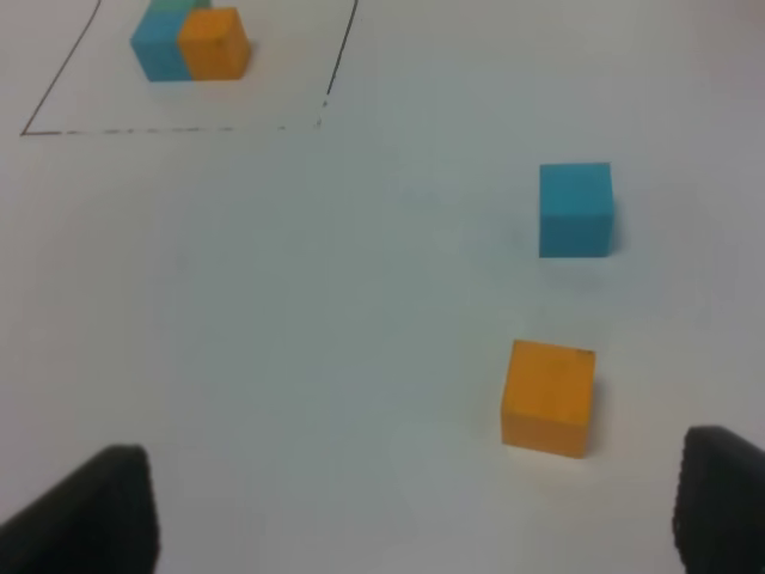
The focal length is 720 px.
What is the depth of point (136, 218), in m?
0.523
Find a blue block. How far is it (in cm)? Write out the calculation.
Location: (577, 209)
Opposite edges: (577, 164), (577, 256)
Apparent size = 256 - 164 = 92 px
True size: about 5.4 cm
Depth = focal length * true size / apparent size = 720 * 5.4 / 92 = 42.3 cm
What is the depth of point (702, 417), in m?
0.366
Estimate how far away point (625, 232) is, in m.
0.446
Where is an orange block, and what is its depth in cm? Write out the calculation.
Location: (548, 389)
Opposite edges: (540, 449), (556, 345)
Apparent size = sqrt((556 - 540)^2 + (449 - 345)^2) = 105 px
True size: about 5.3 cm
Depth = focal length * true size / apparent size = 720 * 5.3 / 105 = 36.3 cm
